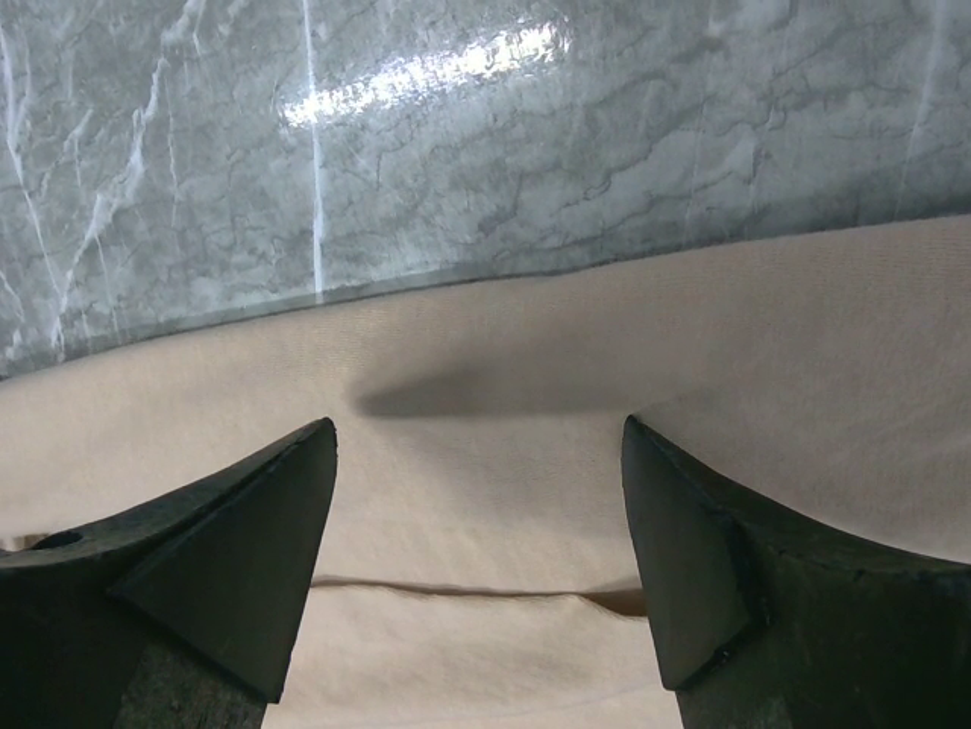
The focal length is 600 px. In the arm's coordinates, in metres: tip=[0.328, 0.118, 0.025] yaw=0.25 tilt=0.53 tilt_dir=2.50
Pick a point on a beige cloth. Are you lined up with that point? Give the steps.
Beige cloth: at (804, 360)
Spot straight below the gripper: (493, 412)
Offset right in the picture ~ 0.071 m
Offset up in the picture ~ 0.026 m
Picture right, in the arm's axes = (cos(yaw), sin(yaw)) = (cos(0.25), sin(0.25)) = (0.969, 0.247)
Picture up, in the arm's axes = (-sin(yaw), cos(yaw)) = (-0.247, 0.969)
Move = offset right * picture right + offset up * picture up = 0.071 * (0.969, 0.247) + 0.026 * (-0.247, 0.969) = (0.062, 0.043) m
Target = tip + move = (0.328, 0.118) + (0.062, 0.043) = (0.390, 0.161) m
Length of the move = sqrt(0.062**2 + 0.043**2) = 0.075 m
Lined up (within 0.02 m)? 0.075 >= 0.02, so no
